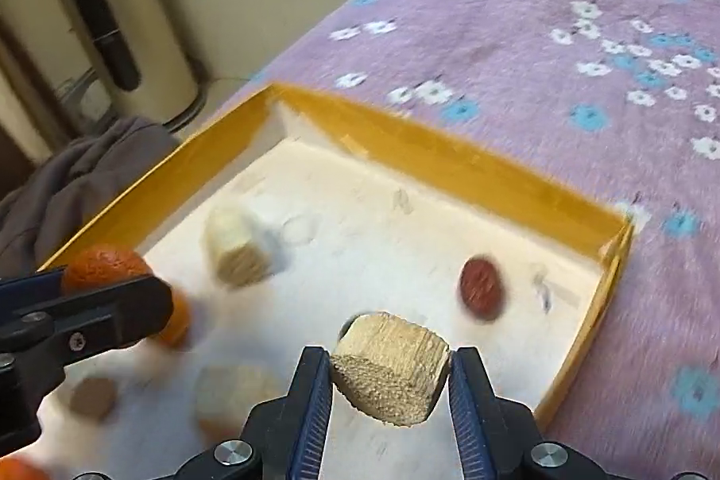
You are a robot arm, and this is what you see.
Q1. Would lifting the red date straight up in the picture leave it on the right side of the image?
A1. Yes.

Q2. Is the red date lost if only the left half of the frame is kept?
A2. Yes.

Q3. Sorting items by how far they are from the camera, closest first, does the red date come after the pale sugarcane-like chunk?
A3. Yes.

Q4. Suppose a radar at the camera lens pinged once. Would the echo off the pale sugarcane-like chunk arrive before the echo off the red date?
A4. Yes.

